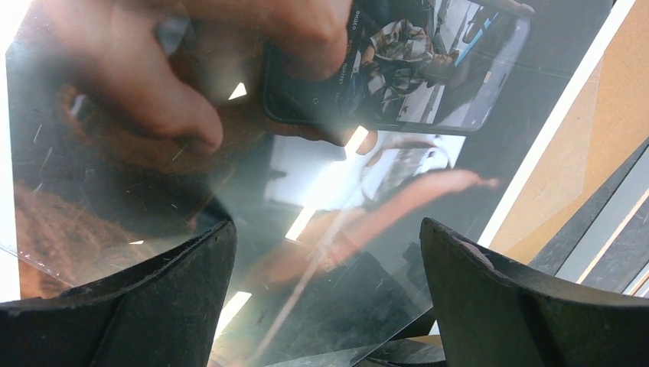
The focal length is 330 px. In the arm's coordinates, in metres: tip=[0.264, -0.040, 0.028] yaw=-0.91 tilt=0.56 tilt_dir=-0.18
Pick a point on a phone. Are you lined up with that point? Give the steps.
Phone: pixel (422, 87)
Spot straight below the gripper: (307, 202)
Offset right in the picture ~ 0.063 m
Offset up in the picture ~ 0.050 m
Picture right, in the arm's axes = (cos(yaw), sin(yaw)) = (cos(-0.91), sin(-0.91)) = (0.614, -0.790)
Picture up, in the arm's axes = (-sin(yaw), cos(yaw)) = (0.790, 0.614)
Move = offset right * picture right + offset up * picture up = 0.063 * (0.614, -0.790) + 0.050 * (0.790, 0.614) = (0.078, -0.019) m
Target = tip + move = (0.264, -0.040) + (0.078, -0.019) = (0.342, -0.059) m
Distance to move = sqrt(0.078**2 + (-0.019)**2) = 0.080 m
Lined up (within 0.02 m)? 0.080 >= 0.02, so no
